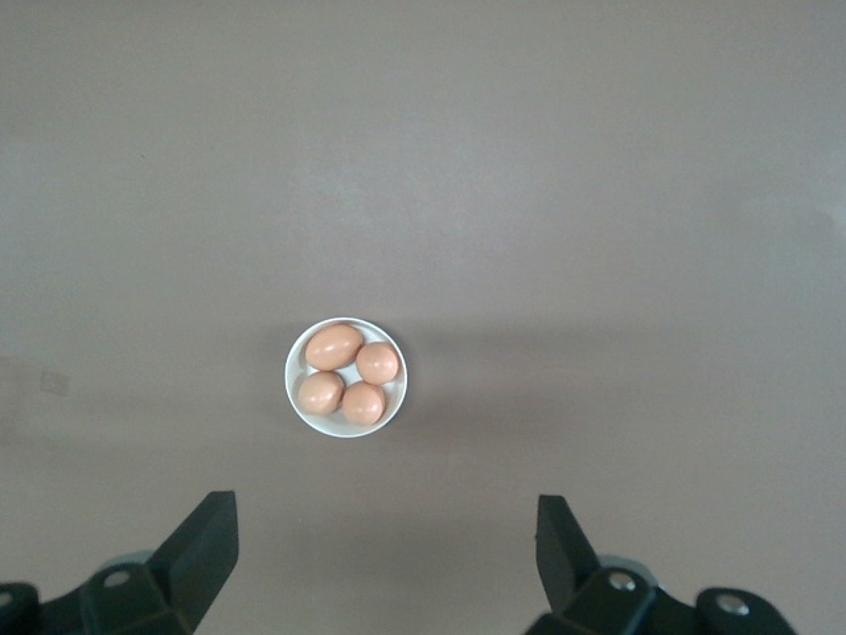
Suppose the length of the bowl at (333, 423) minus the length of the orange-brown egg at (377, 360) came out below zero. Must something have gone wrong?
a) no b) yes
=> b) yes
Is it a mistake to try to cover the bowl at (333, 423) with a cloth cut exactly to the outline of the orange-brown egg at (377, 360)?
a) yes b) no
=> a) yes
